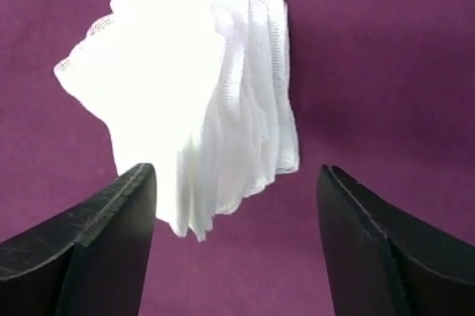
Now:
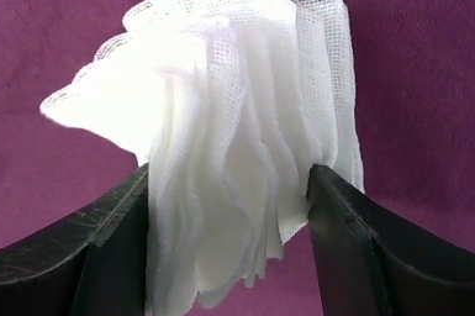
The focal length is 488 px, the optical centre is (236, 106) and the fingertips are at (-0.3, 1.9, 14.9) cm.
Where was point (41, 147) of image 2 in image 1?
[33, 102]
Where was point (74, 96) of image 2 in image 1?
[72, 66]
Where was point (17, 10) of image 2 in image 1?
out of view
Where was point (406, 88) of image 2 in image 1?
[330, 74]
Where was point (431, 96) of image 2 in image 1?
[350, 82]
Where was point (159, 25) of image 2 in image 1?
[139, 6]
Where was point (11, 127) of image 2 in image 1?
[11, 82]
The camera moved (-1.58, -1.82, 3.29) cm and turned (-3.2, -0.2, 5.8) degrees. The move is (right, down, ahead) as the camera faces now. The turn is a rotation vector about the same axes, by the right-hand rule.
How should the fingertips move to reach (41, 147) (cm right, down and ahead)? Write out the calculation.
Match in image 1: (33, 102)
Lens distortion: small
Corrected for the turn = (33, 102) rotated by (3.2, 0.2, -5.8) degrees = (34, 95)
Disparity in y = 95 - 147 = -52 px
Pixels from centre = 95 - 106 = -11 px
Depth = (focal length * move down - pixels from centre * move ahead) / disparity = (488 * (-1.82) - (-11) * 3.29) / (-52) = (-888.16 - (-36.19)) / (-52) = -851.97 / (-52) = 16.4 cm
Right of the camera = (x - centre x) * depth / focal length = (41 - 236) * 16.4 / 488 = -6.6 cm
Down from the camera = (y - centre y) * depth / focal length = (147 - 106) * 16.4 / 488 = 1.4 cm
Offset = (right, down, depth) - fingertips = (-6.6, 1.4, 16.4) - (-0.3, 1.9, 14.9) = (-6.3, -0.5, 1.5) cm
Between the fingers? no
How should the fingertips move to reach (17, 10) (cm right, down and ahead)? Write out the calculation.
Match in image 1: out of view, so can't triangulate
Estimated depth: about 14.3 cm
Right of the camera = (x - centre x) * depth / focal length = (17 - 236) * 14.3 / 488 = -6.4 cm
Down from the camera = (y - centre y) * depth / focal length = (10 - 106) * 14.3 / 488 = -2.8 cm
Offset = (right, down, depth) - fingertips = (-6.4, -2.8, 14.3) - (-0.3, 1.9, 14.9) = (-6.1, -4.7, -0.6) cm
Between the fingers? no
